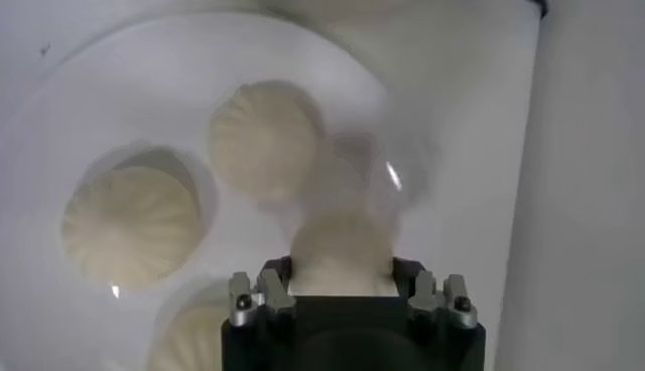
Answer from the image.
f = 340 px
How far is the spot at pixel (79, 142) located from the spot at pixel (321, 291) in cm? A rough figure will do.
Somewhere around 19 centimeters.
Is the spot at pixel (597, 48) or the spot at pixel (336, 343) the nearer one?
That would be the spot at pixel (336, 343).
Would you say the spot at pixel (468, 231) or the spot at pixel (305, 88) is farther from the camera?
The more distant is the spot at pixel (468, 231).
Taking the spot at pixel (321, 291) as the reference, how far behind it is the spot at pixel (588, 279) in depth in cm? A rough figure will do.
Around 6 centimeters, I think.
What depth does the camera see the spot at pixel (79, 142) at in cm? A rough figure will do.
Close to 22 centimeters.
